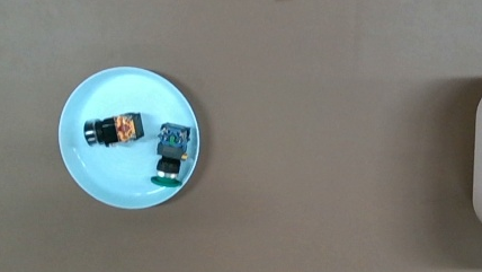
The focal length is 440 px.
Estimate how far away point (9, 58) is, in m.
0.570
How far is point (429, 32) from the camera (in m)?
0.542
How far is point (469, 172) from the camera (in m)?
0.564
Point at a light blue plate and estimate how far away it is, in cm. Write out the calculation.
Position in the image: (114, 175)
Opposite edges: (128, 67), (128, 208)
Size in the image = 208 − 67 = 141 px
Real size ≈ 18.4 cm
Depth = focal length × real size / size in the image = 440 × 18.4 / 141 = 57.4 cm
